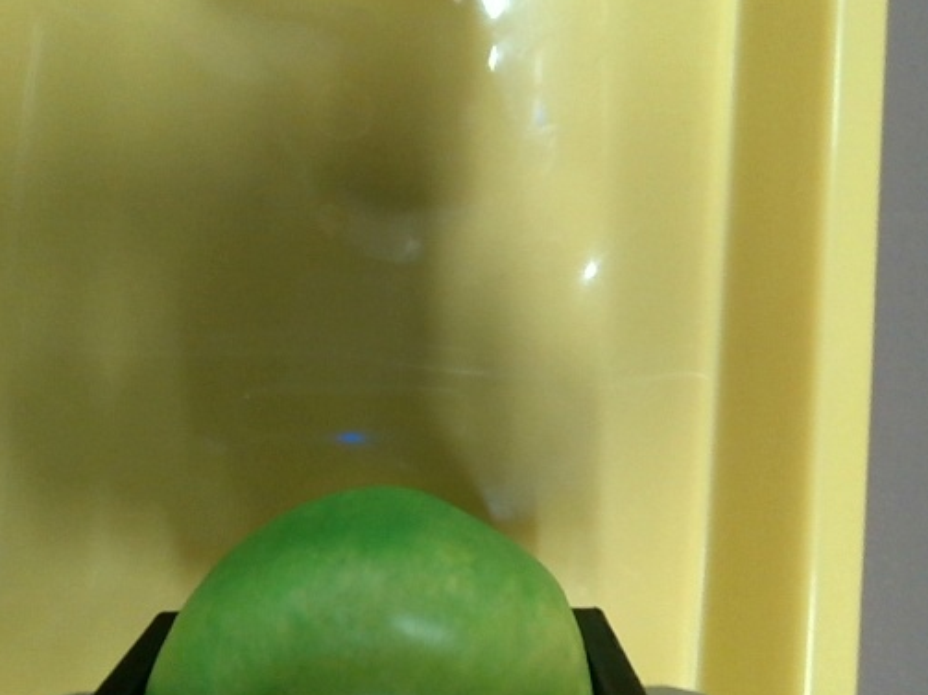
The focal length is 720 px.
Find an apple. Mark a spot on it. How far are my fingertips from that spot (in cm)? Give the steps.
Where the fingertips would meet: at (381, 629), depth ≈ 16.4 cm
Apple: at (377, 653), depth ≈ 10.6 cm
Ahead = object depth − fingertip depth = 10.6 − 16.4 = -5.8 cm
Right of the fingertips ≈ 0.3 cm
Down from the fingertips ≈ -1.7 cm
Total distance = √(ahead² + right² + down²) = √((-5.8)² + 0.3² + (-1.7)²) = 6.1 cm
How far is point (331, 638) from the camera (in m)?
0.11
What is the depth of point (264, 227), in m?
0.18
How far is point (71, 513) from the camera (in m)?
0.18
